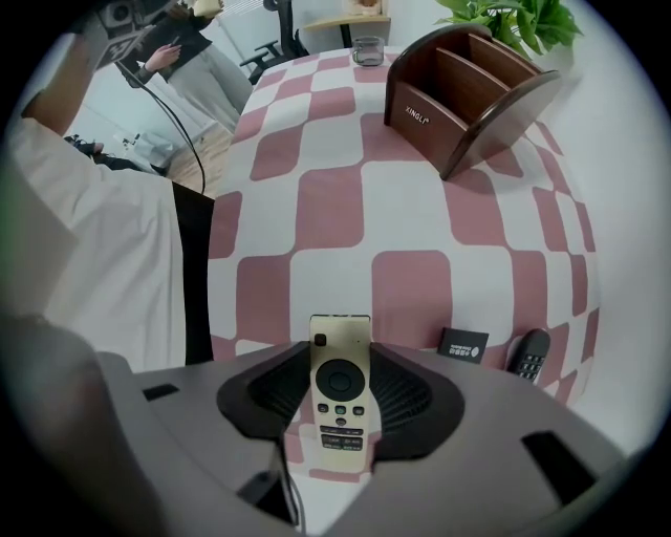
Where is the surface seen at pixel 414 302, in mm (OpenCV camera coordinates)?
(64, 30, 126)

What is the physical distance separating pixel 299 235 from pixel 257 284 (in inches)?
2.62

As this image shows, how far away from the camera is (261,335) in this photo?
14.6 cm

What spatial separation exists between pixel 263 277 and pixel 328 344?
3.81 inches

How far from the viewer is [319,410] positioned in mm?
97

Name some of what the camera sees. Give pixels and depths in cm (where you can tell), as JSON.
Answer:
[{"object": "cream remote control", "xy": [340, 393], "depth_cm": 9.7}, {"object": "wooden organizer", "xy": [461, 93]}, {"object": "checkered table", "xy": [410, 241], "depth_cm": 13.2}]

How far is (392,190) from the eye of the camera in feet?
0.453

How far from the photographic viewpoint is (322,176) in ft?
0.497

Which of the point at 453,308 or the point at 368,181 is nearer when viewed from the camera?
the point at 453,308

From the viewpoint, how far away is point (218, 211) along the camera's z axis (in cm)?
17.2

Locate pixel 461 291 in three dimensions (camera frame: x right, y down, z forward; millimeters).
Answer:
(109, 20, 119)

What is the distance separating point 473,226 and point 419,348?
0.409 feet

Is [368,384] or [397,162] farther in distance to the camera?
[397,162]

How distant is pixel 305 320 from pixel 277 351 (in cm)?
6.0

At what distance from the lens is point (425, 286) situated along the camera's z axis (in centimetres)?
12.6

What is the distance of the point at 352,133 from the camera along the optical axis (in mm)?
152

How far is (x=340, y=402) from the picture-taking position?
0.098 meters

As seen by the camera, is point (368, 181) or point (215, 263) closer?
point (368, 181)
